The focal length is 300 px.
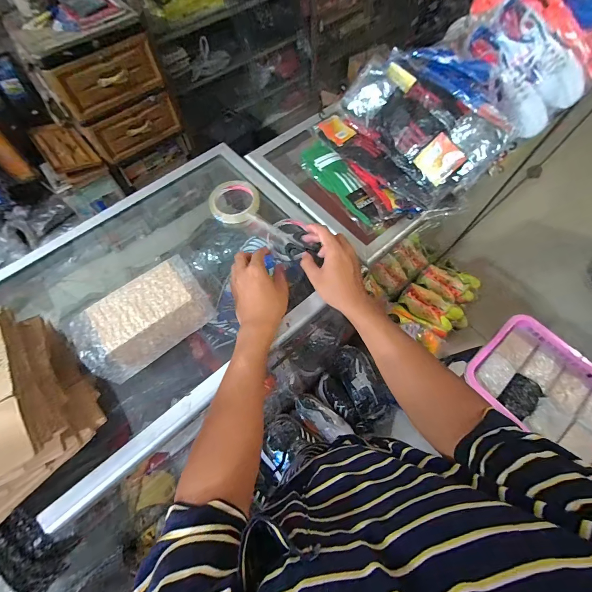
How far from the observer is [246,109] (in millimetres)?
1897

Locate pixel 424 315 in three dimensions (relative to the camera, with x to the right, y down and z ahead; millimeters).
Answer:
(584, 87, 1365)

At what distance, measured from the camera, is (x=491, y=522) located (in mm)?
247

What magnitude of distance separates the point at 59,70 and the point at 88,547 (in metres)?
1.54

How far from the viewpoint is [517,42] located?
60.3 cm

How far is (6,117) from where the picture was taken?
4.333 ft

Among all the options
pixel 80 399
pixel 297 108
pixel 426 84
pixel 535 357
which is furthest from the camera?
pixel 297 108

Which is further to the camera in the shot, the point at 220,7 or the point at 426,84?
the point at 220,7

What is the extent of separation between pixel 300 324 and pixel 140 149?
1476mm

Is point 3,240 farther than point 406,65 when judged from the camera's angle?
Yes

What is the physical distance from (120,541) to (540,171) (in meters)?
2.92

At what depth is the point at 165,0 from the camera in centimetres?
133.7

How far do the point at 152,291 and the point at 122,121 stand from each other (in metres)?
1.34

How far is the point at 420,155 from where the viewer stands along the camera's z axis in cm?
55.7

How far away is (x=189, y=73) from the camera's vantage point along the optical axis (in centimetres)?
153.1

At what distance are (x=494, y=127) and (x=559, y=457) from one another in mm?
490

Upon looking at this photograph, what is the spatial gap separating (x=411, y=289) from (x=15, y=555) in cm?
138.4

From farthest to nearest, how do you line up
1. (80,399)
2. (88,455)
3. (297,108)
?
(297,108) → (88,455) → (80,399)

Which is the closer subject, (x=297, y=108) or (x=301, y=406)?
(x=301, y=406)

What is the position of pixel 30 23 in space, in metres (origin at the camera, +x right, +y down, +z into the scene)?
(-1.004, -1.033, 1.135)

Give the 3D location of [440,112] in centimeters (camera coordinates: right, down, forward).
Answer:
(26.0, -33.0, 53.9)

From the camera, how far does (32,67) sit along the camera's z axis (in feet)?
3.78

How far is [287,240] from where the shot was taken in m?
0.54
